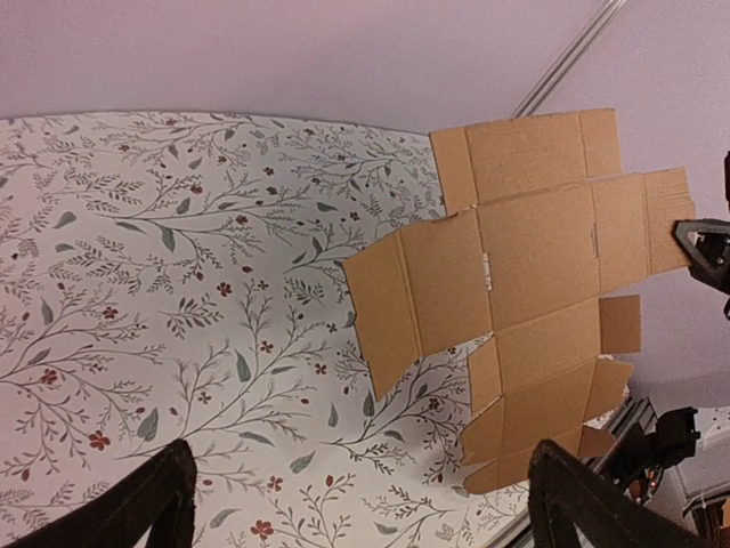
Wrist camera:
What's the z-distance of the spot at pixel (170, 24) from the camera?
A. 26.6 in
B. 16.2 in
B. 16.2 in
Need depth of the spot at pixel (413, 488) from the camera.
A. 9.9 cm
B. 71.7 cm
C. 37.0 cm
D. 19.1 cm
C. 37.0 cm
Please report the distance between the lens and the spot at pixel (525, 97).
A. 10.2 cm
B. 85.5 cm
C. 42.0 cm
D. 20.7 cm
B. 85.5 cm
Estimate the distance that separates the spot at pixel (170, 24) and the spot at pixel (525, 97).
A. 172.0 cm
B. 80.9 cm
B. 80.9 cm
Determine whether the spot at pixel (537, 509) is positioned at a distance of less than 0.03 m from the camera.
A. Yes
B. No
B. No
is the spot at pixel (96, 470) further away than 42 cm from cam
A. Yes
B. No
B. No
